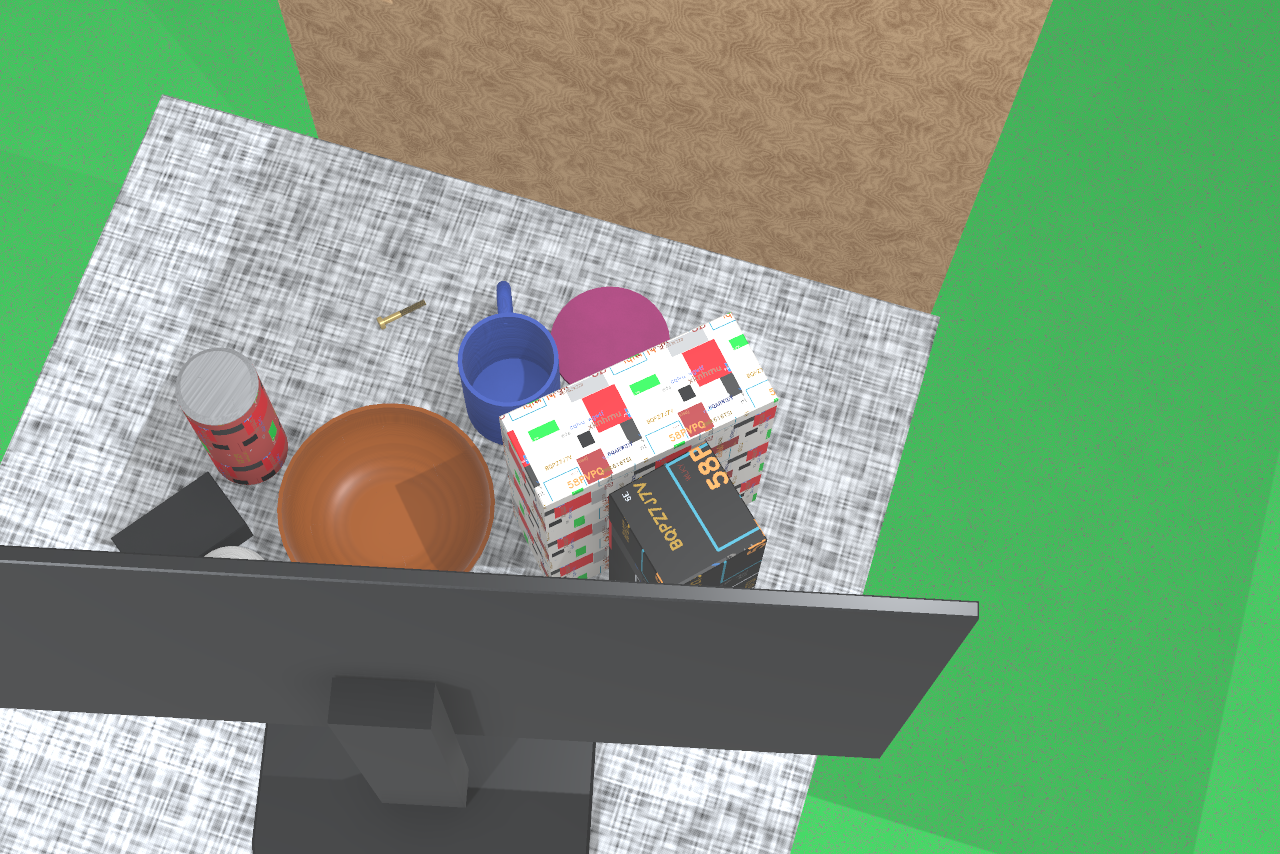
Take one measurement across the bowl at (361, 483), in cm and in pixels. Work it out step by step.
Real size ≈ 14.3 cm
Endpoints: (282, 479), (493, 491)
Size in the image = √((493 − 282)² + (491 − 479)²) = 211 px
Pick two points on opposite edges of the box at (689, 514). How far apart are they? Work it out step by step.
Real size ≈ 8.5 cm
Endpoints: (609, 514), (751, 514)
Size in the image = 751 − 609 = 142 px
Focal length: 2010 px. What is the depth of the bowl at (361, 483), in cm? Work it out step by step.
Distance = focal length × real size ÷ size in the image = 2010 × 14.3 ÷ 211 = 136.2 cm
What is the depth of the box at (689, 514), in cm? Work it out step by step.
Distance = focal length × real size ÷ size in the image = 2010 × 8.5 ÷ 142 = 120.3 cm
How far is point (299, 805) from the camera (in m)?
1.319
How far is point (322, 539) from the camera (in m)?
1.379
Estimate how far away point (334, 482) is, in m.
1.393
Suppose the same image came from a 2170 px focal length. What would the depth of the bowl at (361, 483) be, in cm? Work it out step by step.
Distance = focal length × real size ÷ size in the image = 2170 × 14.3 ÷ 211 = 147.1 cm
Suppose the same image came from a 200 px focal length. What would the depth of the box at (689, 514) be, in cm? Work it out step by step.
Distance = focal length × real size ÷ size in the image = 200 × 8.5 ÷ 142 = 12.0 cm
